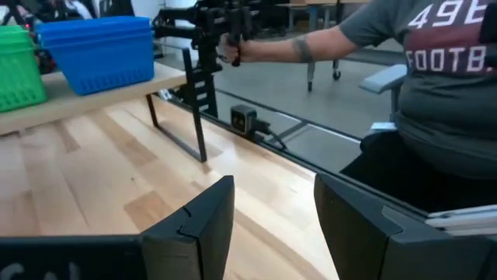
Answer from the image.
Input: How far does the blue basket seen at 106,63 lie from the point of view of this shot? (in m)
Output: ~0.291 m.
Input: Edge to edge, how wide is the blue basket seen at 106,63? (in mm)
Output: ~58 mm.
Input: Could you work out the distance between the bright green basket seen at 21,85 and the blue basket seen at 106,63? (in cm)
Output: ~8.3 cm.
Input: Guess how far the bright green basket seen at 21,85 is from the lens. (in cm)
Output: ~25.8 cm.
